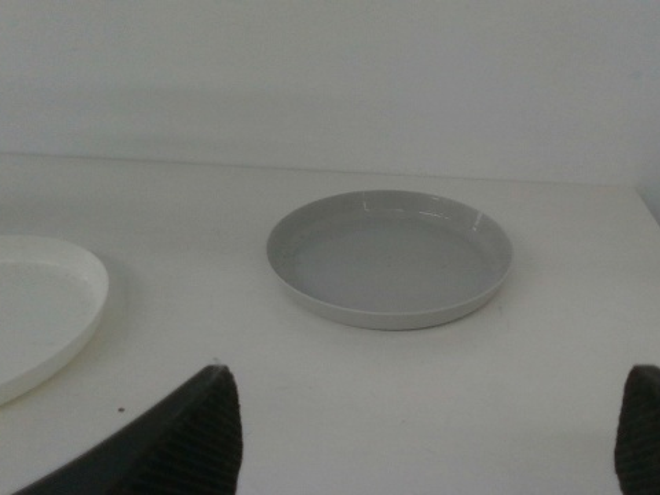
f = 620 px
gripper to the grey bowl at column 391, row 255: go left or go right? Left
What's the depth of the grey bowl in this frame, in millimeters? 484 mm
